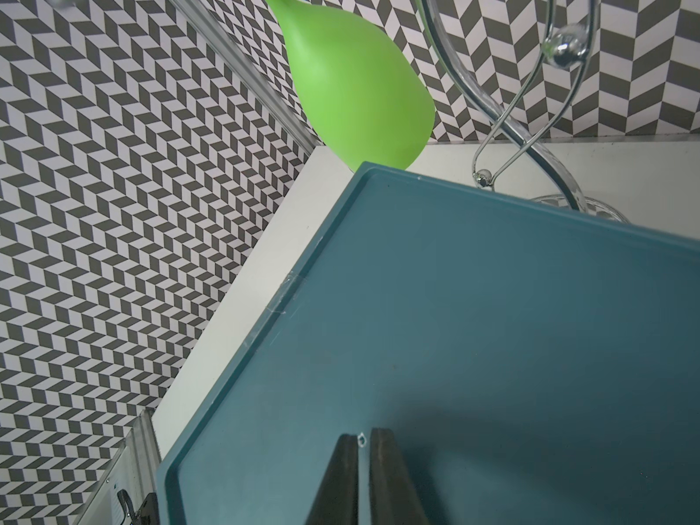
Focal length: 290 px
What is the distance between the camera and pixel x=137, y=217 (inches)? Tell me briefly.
Somewhere near 23.0 in.

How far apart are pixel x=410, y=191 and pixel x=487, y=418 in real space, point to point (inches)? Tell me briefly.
3.7 in or so.

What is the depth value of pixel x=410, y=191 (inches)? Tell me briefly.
5.8 in from the camera.

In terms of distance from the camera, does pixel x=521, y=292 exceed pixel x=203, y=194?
no

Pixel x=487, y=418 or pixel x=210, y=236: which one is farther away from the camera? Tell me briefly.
My answer is pixel x=210, y=236.

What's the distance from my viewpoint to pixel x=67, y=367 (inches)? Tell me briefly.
That's 22.2 in.

